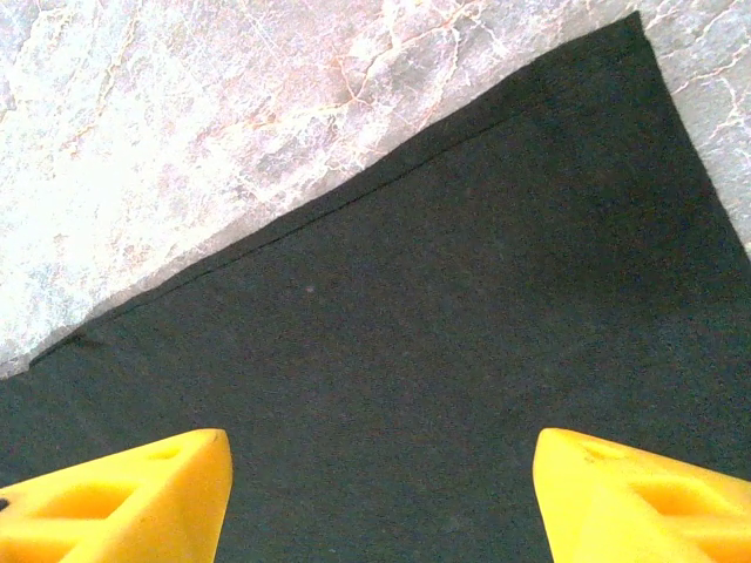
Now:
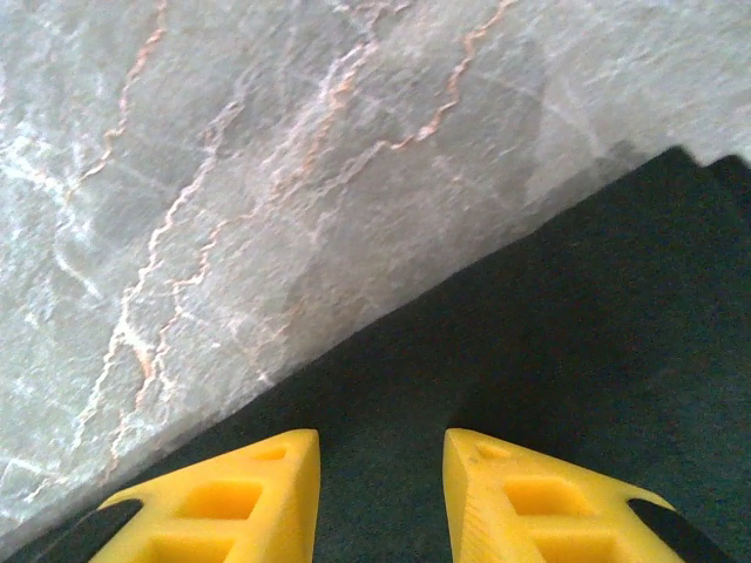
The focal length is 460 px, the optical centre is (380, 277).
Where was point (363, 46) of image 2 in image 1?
out of view
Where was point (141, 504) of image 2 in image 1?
on the gripper
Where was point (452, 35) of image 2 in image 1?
out of view
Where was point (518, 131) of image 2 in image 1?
out of view
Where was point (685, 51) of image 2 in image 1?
out of view
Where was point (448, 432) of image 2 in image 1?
on the gripper
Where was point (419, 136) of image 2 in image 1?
out of view
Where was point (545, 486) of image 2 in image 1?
on the gripper
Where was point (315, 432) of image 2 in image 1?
on the gripper
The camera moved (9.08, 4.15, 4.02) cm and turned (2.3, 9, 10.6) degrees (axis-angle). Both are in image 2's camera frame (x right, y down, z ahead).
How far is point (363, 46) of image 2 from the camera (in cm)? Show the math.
Same point in image 1: out of view, so can't triangulate
Estimated depth ≈ 7.5 cm
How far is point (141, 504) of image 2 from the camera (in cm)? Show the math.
Same point in image 1: it moves with the camera, so can't triangulate
Estimated depth ≈ 6.3 cm
